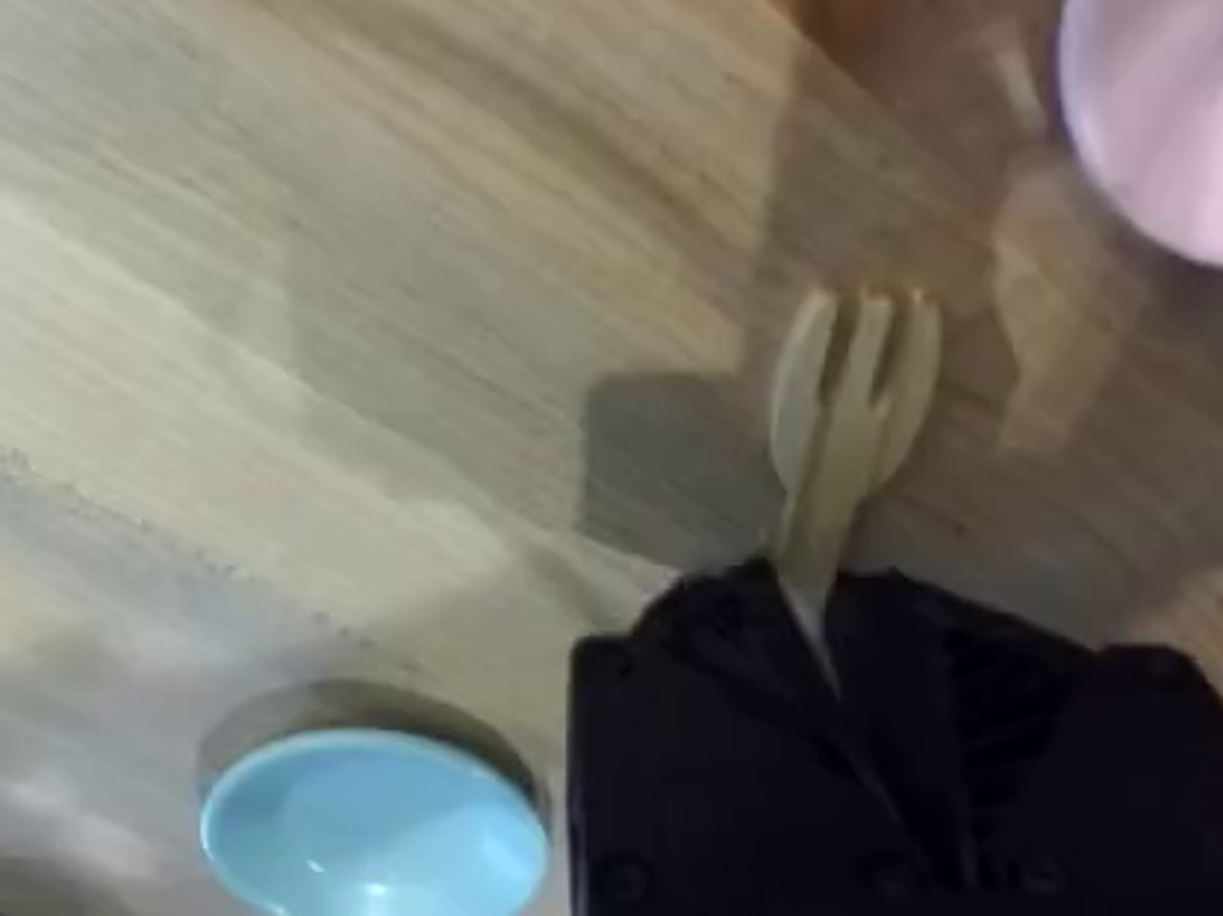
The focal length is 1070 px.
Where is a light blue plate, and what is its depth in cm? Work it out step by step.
Position in the image: (372, 835)
Edges: (201, 839), (546, 839)
Span in pixels = 546 - 201 = 345 px
Real span: about 7.9 cm
Depth = focal length * real span / span in pixels = 1070 * 7.9 / 345 = 24.5 cm
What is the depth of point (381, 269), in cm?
16.9
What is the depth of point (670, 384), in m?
0.181
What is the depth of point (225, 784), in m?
0.233
